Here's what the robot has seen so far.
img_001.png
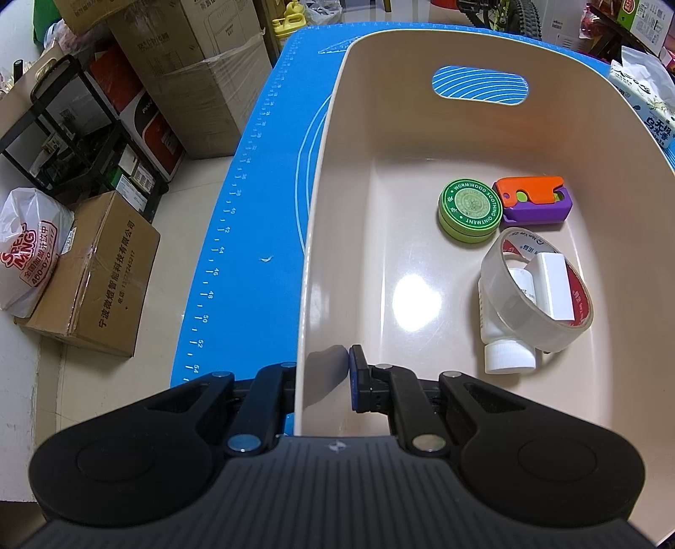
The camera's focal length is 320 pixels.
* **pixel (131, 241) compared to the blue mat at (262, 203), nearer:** The blue mat at (262, 203)
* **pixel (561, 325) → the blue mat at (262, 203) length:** 0.24 metres
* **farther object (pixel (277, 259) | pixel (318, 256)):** Pixel (277, 259)
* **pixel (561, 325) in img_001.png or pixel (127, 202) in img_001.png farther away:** Pixel (127, 202) in img_001.png
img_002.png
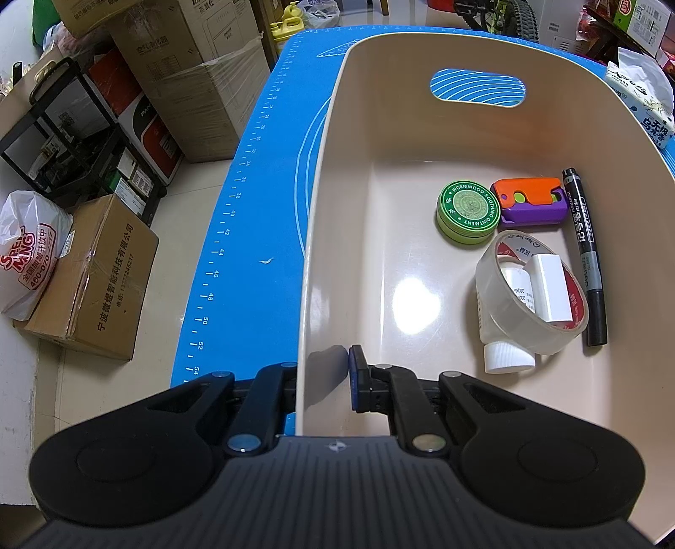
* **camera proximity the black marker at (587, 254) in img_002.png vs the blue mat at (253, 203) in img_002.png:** The black marker
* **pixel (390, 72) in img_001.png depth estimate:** 0.19 metres
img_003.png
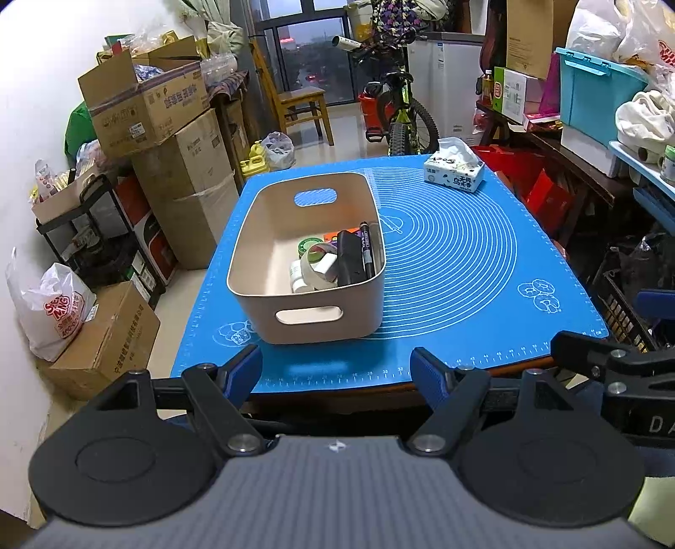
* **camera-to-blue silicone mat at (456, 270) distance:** 0.50 metres
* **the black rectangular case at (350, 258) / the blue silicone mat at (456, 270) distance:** 0.18 metres
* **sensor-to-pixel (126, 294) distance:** 0.93 metres
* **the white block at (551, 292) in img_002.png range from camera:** 0.16 metres
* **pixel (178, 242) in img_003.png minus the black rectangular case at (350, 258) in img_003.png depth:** 0.75 metres
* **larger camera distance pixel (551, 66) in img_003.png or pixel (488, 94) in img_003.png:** Pixel (488, 94) in img_003.png
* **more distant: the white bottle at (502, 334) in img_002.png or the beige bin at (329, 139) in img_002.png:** The white bottle
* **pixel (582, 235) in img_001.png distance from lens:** 0.20 metres
